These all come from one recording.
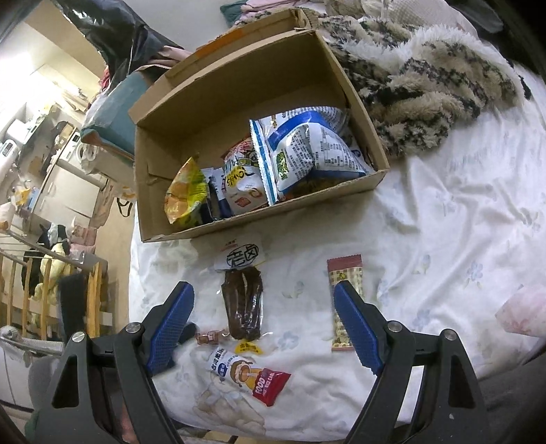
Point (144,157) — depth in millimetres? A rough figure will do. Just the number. 260
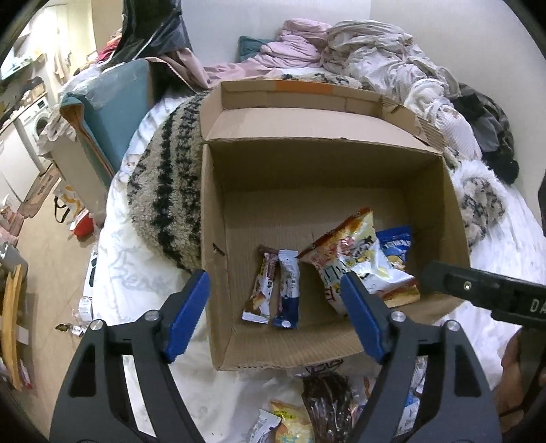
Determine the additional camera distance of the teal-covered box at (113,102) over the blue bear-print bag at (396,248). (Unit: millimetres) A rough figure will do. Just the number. 103
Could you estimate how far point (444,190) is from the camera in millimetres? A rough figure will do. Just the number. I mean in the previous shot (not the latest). 186
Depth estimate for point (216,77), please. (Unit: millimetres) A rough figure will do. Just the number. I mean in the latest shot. 866
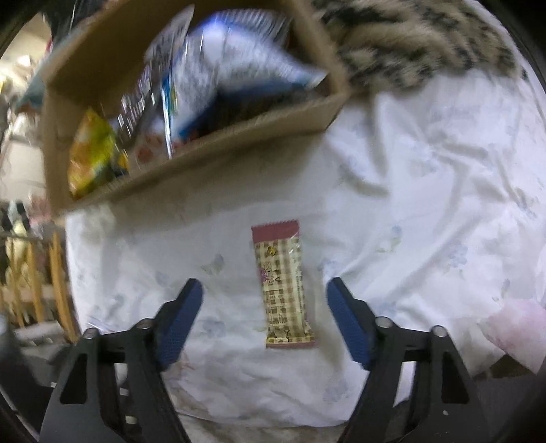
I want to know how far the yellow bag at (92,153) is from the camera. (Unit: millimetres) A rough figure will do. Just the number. 148
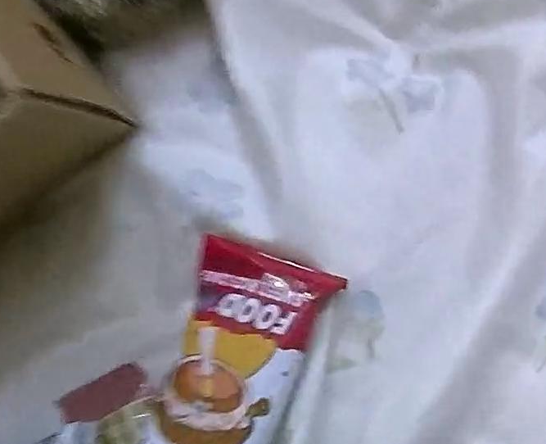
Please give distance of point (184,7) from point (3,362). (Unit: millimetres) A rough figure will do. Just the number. 151
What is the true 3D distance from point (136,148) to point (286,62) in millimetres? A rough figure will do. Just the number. 58
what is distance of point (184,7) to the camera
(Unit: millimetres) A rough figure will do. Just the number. 173
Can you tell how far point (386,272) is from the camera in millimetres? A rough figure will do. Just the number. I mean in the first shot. 187
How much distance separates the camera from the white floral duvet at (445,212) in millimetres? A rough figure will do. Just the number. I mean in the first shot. 177
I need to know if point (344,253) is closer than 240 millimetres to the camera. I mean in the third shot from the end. yes
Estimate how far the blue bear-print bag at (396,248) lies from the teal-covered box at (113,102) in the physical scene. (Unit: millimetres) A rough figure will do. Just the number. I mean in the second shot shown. 607
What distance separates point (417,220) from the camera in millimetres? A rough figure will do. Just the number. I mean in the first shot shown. 187
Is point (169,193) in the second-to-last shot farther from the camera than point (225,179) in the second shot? no
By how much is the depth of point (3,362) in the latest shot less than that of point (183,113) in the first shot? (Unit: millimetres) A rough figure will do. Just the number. 101
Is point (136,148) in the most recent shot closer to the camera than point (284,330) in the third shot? no
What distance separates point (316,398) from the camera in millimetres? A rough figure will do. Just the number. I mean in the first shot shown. 159
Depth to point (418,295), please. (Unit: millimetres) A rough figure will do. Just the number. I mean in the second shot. 215
